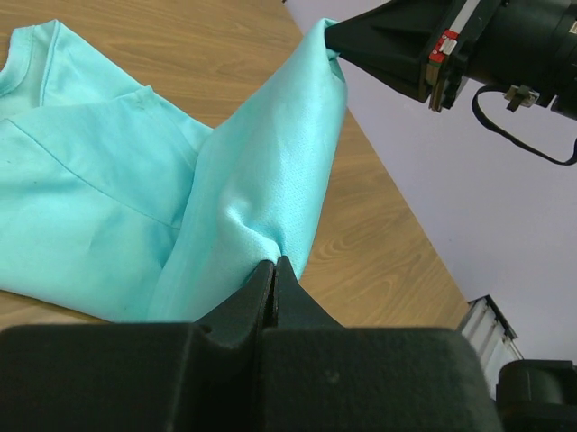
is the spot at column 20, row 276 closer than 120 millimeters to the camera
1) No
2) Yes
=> 1
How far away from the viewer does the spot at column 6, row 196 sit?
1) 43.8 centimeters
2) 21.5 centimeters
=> 2
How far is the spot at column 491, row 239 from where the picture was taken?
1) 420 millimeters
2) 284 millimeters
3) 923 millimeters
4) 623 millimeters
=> 4
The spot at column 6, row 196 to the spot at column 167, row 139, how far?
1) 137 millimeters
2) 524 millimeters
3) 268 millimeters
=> 1
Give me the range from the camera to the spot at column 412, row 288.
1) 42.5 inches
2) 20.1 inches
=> 2
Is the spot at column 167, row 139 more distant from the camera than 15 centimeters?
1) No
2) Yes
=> 2
